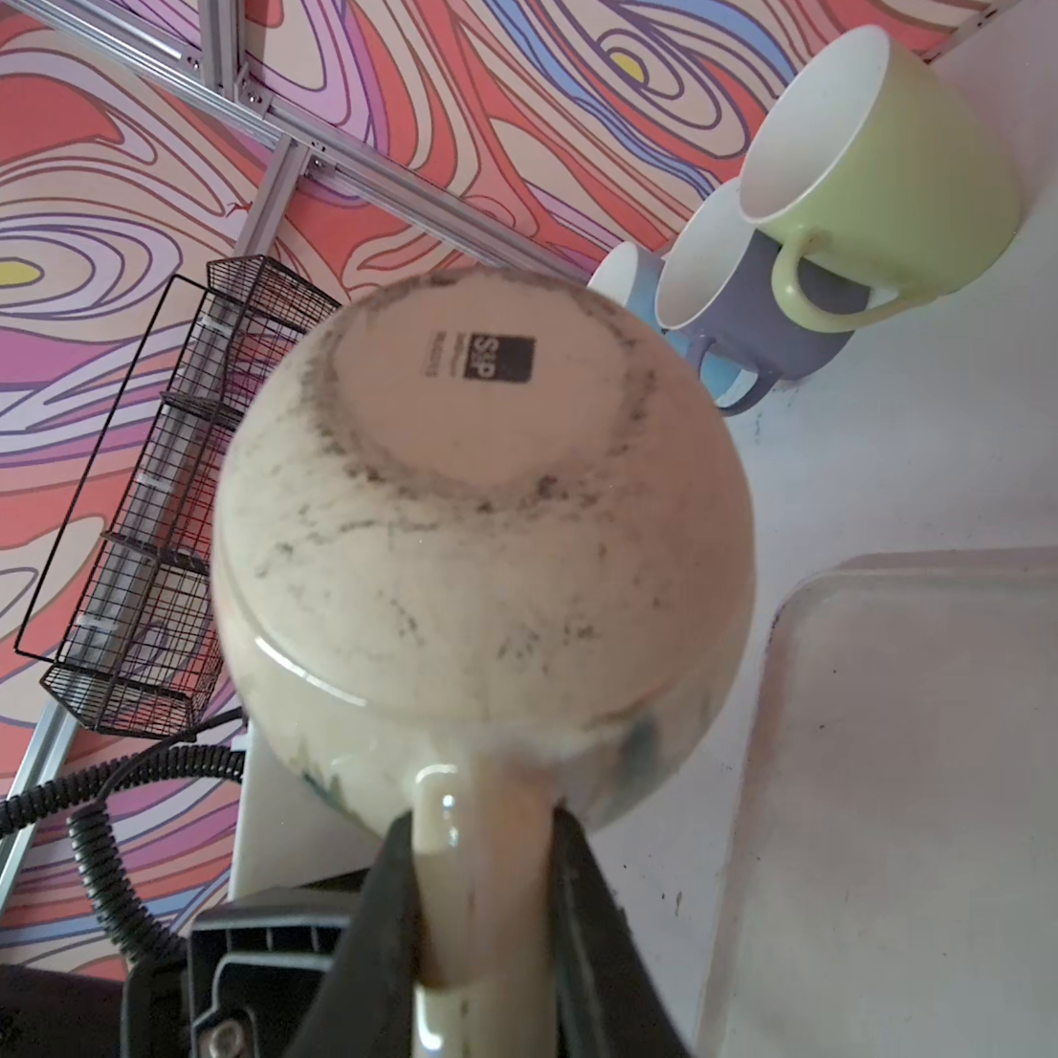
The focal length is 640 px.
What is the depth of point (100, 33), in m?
0.624
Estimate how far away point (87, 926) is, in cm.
57.2
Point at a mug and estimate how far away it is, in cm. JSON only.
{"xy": [876, 175], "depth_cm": 26.2}
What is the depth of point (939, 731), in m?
0.246
